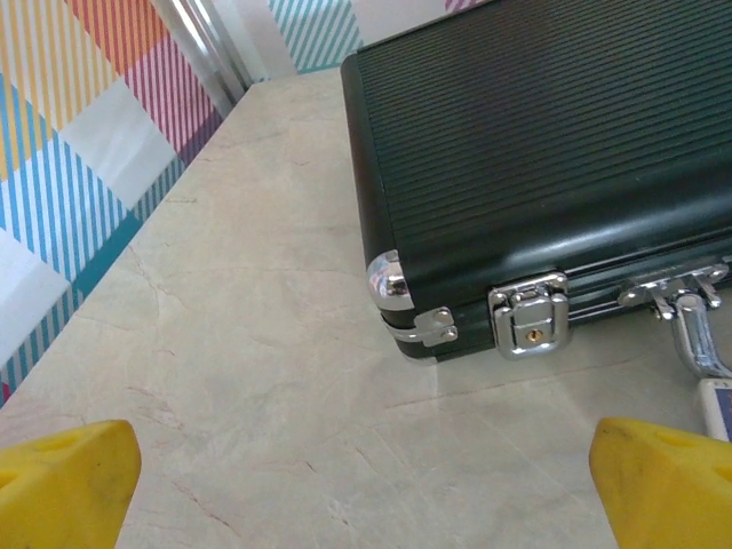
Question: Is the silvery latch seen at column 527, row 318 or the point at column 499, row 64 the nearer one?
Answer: It's the silvery latch seen at column 527, row 318.

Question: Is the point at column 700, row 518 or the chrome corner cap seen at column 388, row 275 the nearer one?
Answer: It's the point at column 700, row 518.

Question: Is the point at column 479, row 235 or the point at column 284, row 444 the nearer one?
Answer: It's the point at column 479, row 235.

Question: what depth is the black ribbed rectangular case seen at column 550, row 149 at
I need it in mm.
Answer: Its depth is about 165 millimetres.

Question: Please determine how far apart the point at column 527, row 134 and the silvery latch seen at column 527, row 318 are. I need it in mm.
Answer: 73 millimetres

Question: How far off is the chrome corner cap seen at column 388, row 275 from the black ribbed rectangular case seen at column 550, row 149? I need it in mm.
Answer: Just about 77 millimetres.

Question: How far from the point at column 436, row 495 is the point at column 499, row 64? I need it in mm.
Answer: I'd say 193 millimetres.

